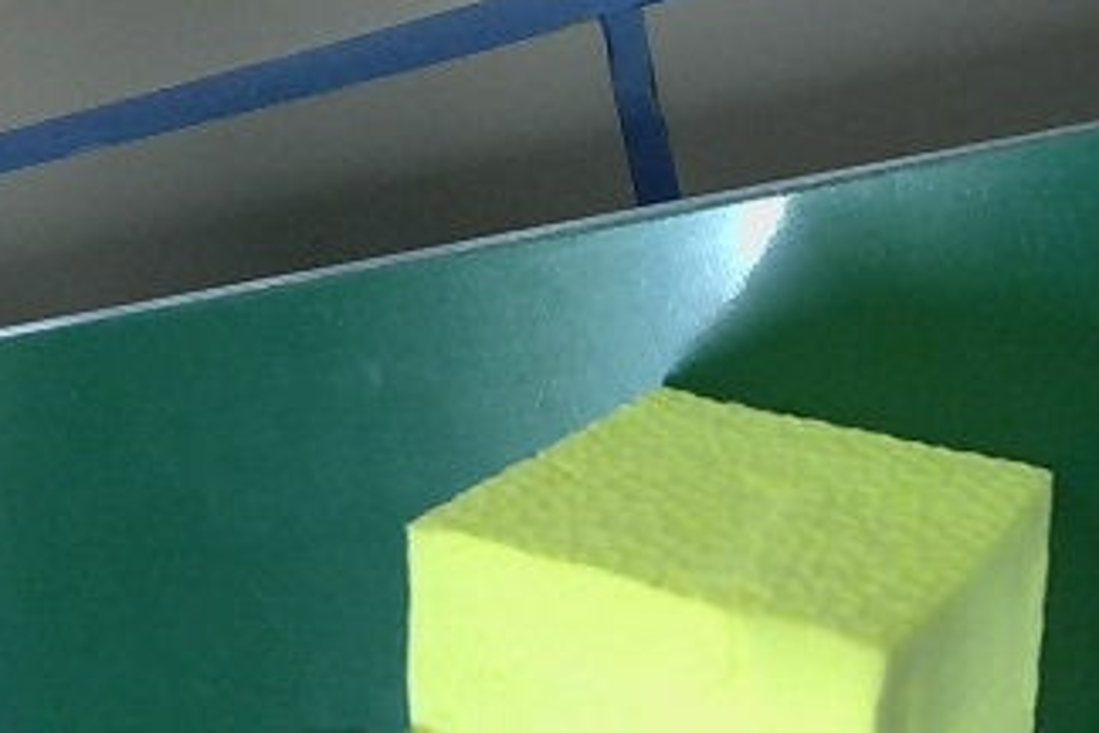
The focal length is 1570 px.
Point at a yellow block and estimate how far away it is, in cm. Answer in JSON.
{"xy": [727, 666], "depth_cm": 16.1}
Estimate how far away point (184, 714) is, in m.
0.285
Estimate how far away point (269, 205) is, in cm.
35.9
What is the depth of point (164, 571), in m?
0.282
